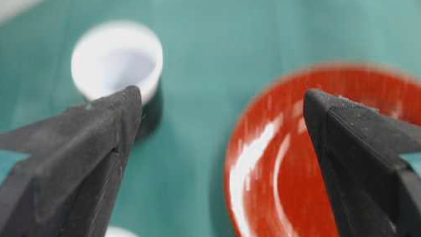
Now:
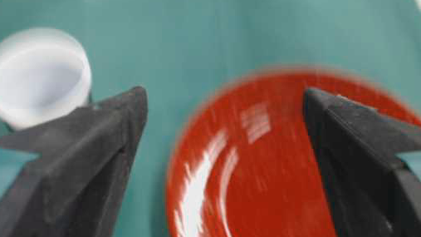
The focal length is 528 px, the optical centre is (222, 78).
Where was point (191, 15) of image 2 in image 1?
[251, 13]
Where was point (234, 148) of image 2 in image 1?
[287, 135]
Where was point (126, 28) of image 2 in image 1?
[191, 23]
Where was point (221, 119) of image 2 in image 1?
[276, 107]
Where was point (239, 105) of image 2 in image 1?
[293, 95]
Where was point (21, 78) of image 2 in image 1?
[101, 63]
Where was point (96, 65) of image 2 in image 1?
[164, 55]
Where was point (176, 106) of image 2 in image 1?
[235, 94]
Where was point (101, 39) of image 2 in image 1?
[169, 32]
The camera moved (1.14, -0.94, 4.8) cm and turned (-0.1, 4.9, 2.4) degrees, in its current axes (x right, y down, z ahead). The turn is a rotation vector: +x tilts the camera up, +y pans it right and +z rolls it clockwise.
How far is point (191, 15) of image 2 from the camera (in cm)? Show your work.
In image 1: (251, 13)
Lens distortion: small
Corrected for the turn = (251, 13) rotated by (0.1, -4.9, -2.4) degrees = (203, 12)
Parallax in x = 203 - 191 = 12 px
Pixels from centre = 203 - 222 = -19 px
Depth = (focal length * move right - pixels from centre * move ahead) / parallax = (528 * 1.14 - (-19) * 4.8) / 12 = (601.92 - (-91.2)) / 12 = 693.12 / 12 = 57.8 cm
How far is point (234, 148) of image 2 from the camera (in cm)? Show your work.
In image 1: (287, 135)
Lens distortion: small
Corrected for the turn = (287, 135) rotated by (0.1, -4.9, -2.4) degrees = (244, 132)
Parallax in y = 132 - 148 = -16 px
Pixels from centre = 132 - 78 = 54 px
Depth = (focal length * move down - pixels from centre * move ahead) / parallax = (528 * (-0.94) - 54 * 4.8) / (-16) = (-496.32 - 259.2) / (-16) = -755.52 / (-16) = 47.2 cm
